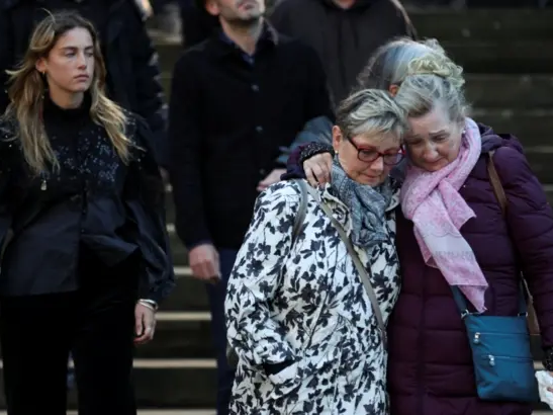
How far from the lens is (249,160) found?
1163cm

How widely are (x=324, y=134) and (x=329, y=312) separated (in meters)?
1.67

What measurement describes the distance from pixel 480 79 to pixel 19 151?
7.98m

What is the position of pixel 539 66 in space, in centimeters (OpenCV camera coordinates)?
(159, -85, 1912)

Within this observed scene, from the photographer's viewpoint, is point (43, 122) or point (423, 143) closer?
point (423, 143)

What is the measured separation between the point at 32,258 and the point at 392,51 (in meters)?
1.81

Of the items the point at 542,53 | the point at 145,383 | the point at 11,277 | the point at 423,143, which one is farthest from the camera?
the point at 542,53

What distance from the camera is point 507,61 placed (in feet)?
62.5

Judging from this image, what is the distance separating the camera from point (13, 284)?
10.4 meters

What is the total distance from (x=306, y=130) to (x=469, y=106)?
4.27ft

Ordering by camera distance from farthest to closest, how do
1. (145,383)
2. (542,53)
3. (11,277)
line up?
(542,53) → (145,383) → (11,277)

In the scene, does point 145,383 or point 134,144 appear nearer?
point 134,144

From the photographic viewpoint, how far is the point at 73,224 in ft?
34.5

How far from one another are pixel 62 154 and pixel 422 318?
219 cm

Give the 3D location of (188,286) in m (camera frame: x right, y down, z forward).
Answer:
(-0.42, 0.38, 14.99)

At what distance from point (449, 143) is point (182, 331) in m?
5.83

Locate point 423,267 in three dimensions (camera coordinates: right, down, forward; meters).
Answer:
(0.41, 0.17, 8.81)

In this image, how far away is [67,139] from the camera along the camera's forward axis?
10.6 m

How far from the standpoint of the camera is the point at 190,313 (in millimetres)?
14961

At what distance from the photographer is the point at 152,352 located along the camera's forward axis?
14.5 metres

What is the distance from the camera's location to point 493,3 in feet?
78.4

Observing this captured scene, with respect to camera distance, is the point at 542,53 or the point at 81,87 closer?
the point at 81,87

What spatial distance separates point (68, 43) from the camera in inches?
422
